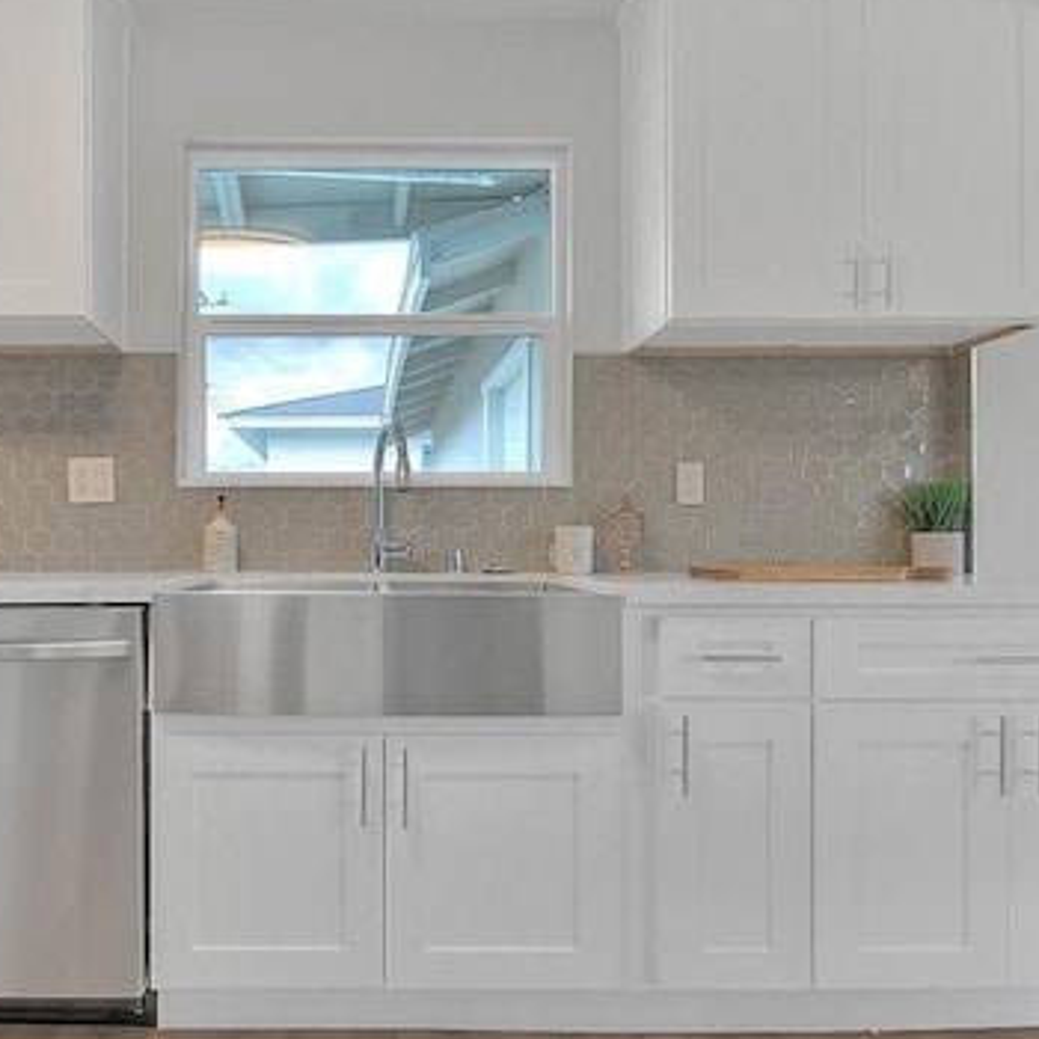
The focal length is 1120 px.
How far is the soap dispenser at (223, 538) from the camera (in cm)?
281.4
